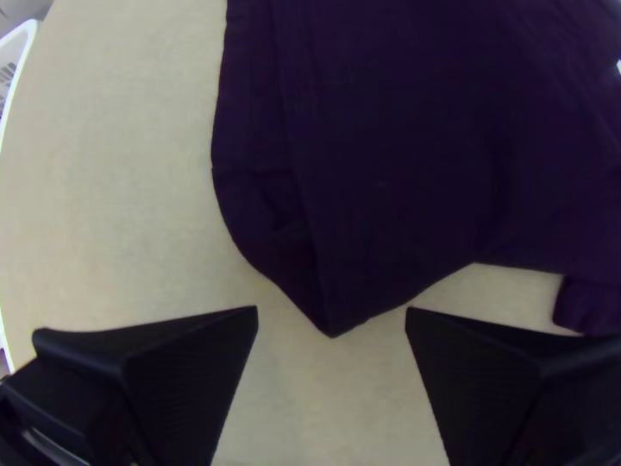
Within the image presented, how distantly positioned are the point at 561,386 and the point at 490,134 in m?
0.166

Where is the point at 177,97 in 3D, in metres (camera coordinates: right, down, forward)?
(-0.080, -0.080, 0.151)

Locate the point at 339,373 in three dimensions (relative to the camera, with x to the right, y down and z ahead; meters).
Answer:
(0.016, 0.082, 0.161)

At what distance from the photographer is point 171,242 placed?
15.4cm

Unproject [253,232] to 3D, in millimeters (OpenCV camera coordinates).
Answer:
(-30, 0, 151)

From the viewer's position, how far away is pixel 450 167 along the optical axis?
15.4cm

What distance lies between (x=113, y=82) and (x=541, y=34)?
1.099 feet

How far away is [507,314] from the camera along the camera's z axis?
165 mm

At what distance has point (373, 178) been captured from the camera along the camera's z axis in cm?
15.2

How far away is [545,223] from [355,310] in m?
0.145

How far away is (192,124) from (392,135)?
0.112 m

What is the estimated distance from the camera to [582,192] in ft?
0.515

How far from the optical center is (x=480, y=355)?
58 millimetres

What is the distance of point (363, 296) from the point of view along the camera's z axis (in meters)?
0.153

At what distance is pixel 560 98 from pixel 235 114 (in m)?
0.240

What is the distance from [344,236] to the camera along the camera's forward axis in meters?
0.150

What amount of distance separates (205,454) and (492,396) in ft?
0.275

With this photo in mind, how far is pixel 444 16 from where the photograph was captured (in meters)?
0.150
